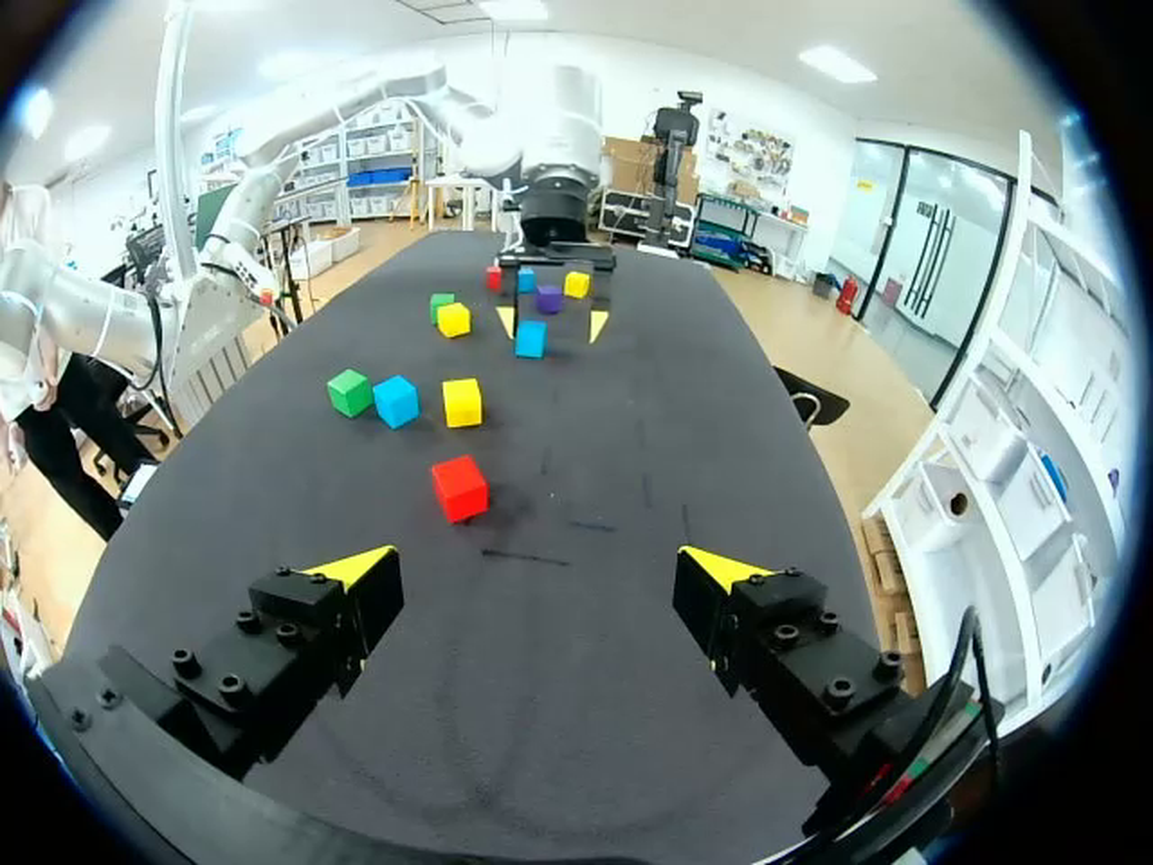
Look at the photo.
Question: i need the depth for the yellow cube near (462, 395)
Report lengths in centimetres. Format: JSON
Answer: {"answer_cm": 31.7}

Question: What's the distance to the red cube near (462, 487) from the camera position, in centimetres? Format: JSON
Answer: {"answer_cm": 24.4}

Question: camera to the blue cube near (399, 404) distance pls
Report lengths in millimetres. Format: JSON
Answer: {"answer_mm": 309}

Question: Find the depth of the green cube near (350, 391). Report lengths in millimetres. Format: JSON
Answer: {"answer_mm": 309}

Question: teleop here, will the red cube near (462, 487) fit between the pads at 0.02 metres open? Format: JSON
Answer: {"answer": false}

